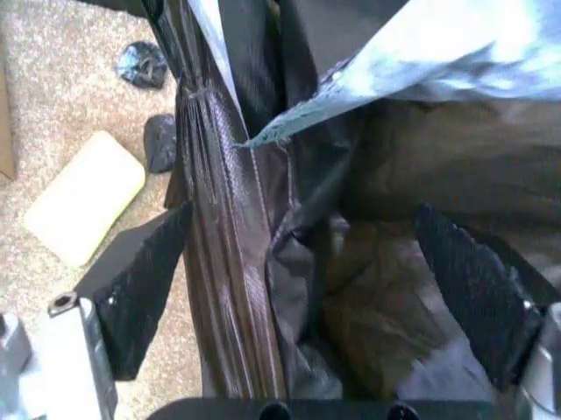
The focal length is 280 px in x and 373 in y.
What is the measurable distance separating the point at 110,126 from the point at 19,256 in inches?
5.80

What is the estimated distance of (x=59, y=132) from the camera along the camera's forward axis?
0.34 m

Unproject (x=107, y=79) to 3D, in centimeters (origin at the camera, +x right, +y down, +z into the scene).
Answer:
(-22.4, -13.1, 37.3)

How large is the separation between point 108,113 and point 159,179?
9.0 cm

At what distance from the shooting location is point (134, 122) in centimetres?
37.5

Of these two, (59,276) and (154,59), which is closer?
(59,276)

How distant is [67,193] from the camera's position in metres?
0.32

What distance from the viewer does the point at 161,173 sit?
0.38m

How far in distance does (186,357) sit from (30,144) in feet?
0.86

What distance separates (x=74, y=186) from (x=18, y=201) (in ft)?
0.21

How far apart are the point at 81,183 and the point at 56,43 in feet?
0.51

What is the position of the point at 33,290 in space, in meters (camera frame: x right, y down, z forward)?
(-0.265, 0.065, 0.308)

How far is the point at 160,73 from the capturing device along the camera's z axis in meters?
0.40

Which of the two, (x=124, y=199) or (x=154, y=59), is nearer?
(x=124, y=199)

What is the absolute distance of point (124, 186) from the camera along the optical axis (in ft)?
1.11

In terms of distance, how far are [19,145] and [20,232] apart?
0.08 metres

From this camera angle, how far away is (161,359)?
0.34m

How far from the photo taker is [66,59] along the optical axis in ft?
1.19

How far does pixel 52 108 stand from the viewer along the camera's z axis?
347mm

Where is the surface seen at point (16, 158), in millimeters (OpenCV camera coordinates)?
(-301, -45, 326)
